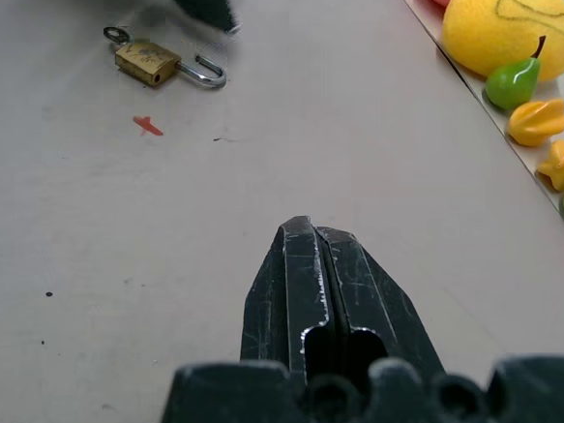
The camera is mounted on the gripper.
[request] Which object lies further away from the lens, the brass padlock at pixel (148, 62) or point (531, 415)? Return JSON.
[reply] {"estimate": "brass padlock at pixel (148, 62)"}
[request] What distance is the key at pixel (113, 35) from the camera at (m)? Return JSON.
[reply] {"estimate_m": 0.204}
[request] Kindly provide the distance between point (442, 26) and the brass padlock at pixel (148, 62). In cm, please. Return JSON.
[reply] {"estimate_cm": 20.6}
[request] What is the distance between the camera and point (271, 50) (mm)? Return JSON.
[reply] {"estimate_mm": 230}
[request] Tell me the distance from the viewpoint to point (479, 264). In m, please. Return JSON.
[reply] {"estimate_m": 0.181}
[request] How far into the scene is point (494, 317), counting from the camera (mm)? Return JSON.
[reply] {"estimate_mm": 168}
